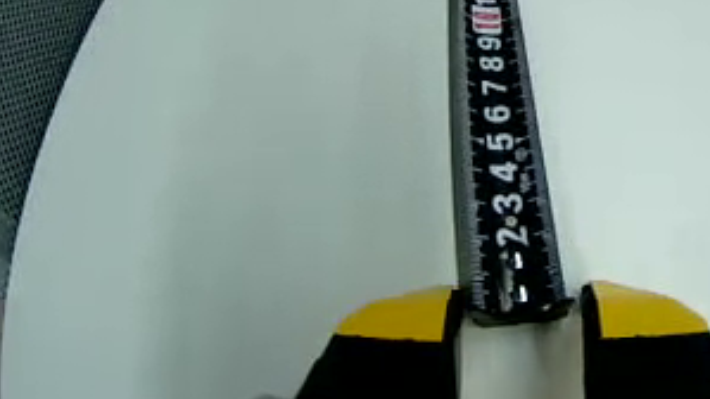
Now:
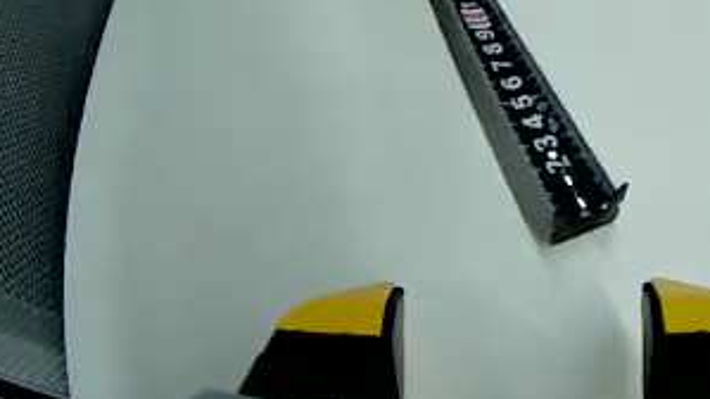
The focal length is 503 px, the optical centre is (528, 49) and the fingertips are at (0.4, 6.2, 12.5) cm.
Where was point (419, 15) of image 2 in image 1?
out of view
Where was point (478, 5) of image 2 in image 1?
[496, 4]
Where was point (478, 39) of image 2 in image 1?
[479, 47]
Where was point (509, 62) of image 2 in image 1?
[504, 86]
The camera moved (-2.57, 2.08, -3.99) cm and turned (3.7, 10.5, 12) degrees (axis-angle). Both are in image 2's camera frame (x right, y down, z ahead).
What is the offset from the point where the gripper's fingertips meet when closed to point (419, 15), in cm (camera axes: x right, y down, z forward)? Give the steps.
Match in image 1: out of view, so can't triangulate
Estimated depth ≈ 23.7 cm
Right of the camera ≈ -5.3 cm
Down from the camera ≈ -1.6 cm
Offset = (right, down, depth) − fingertips = (-5.3, -1.6, 23.7) − (0.4, 6.2, 12.5) = (-5.7, -7.8, 11.2) cm
Between the fingers? no
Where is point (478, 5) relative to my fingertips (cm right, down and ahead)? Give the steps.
Match in image 1: (496, 4)
Lens distortion: small
Corrected for the turn = (496, 4) rotated by (-3.7, -10.5, -12) degrees = (397, 53)
Shift in x = 397 − 478 = -81 px
Pixels from centre = 397 − 528 = -131 px
Depth = (focal length × move right − pixels from centre × move ahead) / shift = (503 × (-2.57) − (-131) × (-3.99)) / (-81) = (-1292.71 − 522.69) / (-81) = -1815.4 / (-81) = 22.4 cm
Right of the camera = (x − centre x) × depth / focal length = (478 − 528) × 22.4 / 503 = -2.2 cm
Down from the camera = (y − centre y) × depth / focal length = (5 − 49) × 22.4 / 503 = -2.0 cm
Offset = (right, down, depth) − fingertips = (-2.2, -2.0, 22.4) − (0.4, 6.2, 12.5) = (-2.6, -8.2, 9.9) cm
Between the fingers? no
